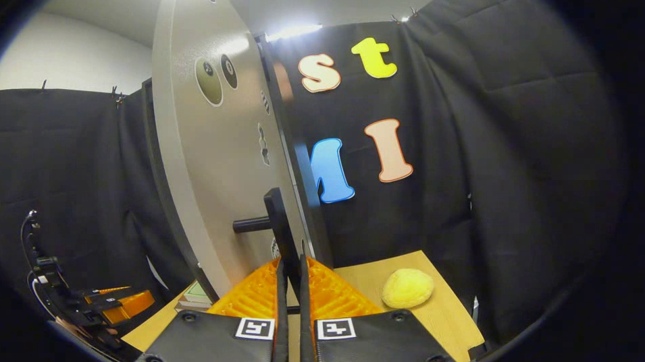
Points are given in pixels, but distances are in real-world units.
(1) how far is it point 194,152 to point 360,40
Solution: That's roughly 110.5 cm.
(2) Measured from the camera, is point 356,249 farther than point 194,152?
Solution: yes
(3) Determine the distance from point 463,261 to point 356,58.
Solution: They're about 120.0 cm apart.
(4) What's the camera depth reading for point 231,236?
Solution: Close to 11.7 cm.
